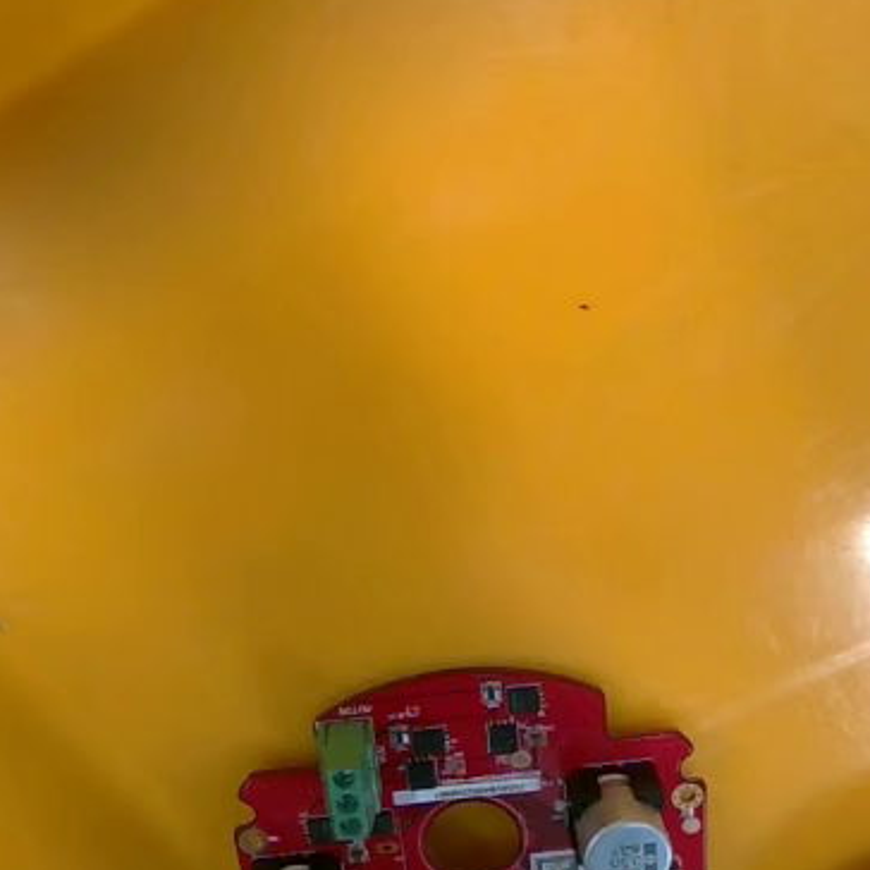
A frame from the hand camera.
Query: Give me the longest visible dimension of the green connector at [347, 758]. I need it in inches.
Result: About 0.8 in
Query: Say the depth of the green connector at [347, 758]. I need it in inches.
Result: About 6.5 in
